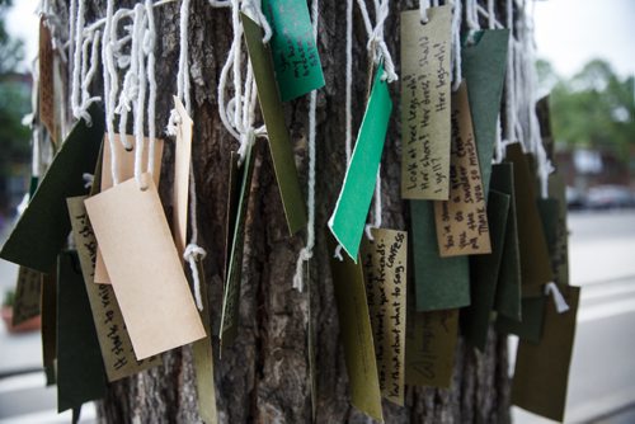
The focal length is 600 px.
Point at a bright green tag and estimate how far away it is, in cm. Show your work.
Pixel: (362, 169)
Edges: (344, 248), (382, 67)
Apparent size = sqrt((382 - 344)^2 + (248 - 67)^2) = 185 px
Real size ≈ 10.1 cm
Distance = focal length * real size / apparent size = 600 * 10.1 / 185 = 32.8 cm
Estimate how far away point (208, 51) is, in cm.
37.6
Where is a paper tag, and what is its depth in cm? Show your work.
Pixel: (274, 126)
Edges: (244, 14), (297, 230)
Apparent size = sqrt((297 - 244)^2 + (230 - 14)^2) = 222 px
Real size ≈ 12.3 cm
Distance = focal length * real size / apparent size = 600 * 12.3 / 222 = 33.2 cm
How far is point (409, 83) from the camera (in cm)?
38.4
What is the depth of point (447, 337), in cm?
41.2
